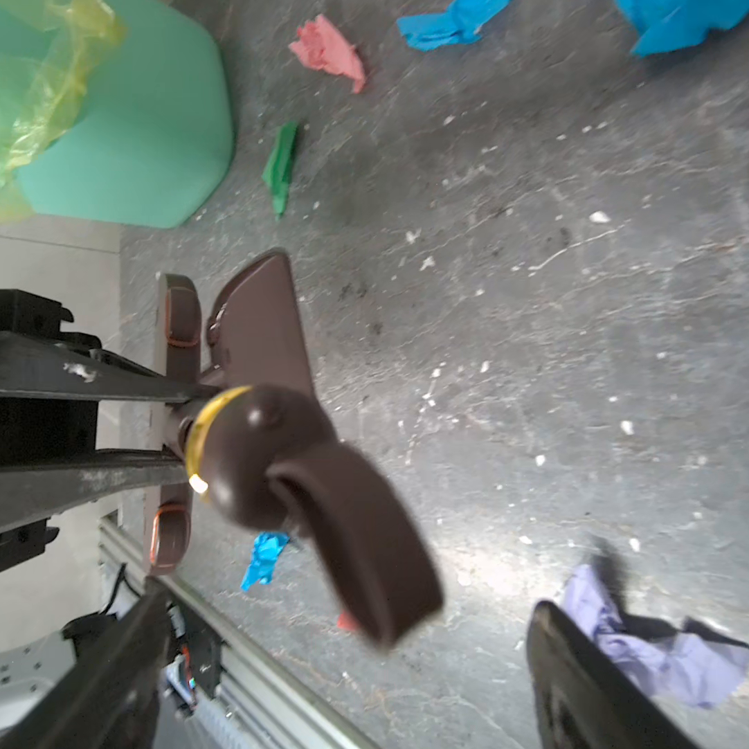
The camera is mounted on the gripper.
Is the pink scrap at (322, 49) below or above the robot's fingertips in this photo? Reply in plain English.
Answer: The pink scrap at (322, 49) appears above the robot's fingertips in the photo.
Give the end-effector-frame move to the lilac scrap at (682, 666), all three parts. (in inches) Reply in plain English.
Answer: Approximately 6.4 in to the right, 5.4 in down and 2.8 in forward.
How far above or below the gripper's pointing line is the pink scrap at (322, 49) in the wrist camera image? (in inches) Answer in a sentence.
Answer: It's 5.0 in up.
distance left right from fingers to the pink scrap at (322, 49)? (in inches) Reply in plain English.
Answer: 0.6 in to the left to line up with the pink scrap at (322, 49).
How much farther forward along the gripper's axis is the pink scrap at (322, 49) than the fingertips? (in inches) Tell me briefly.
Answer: Looks like 15.4 in.
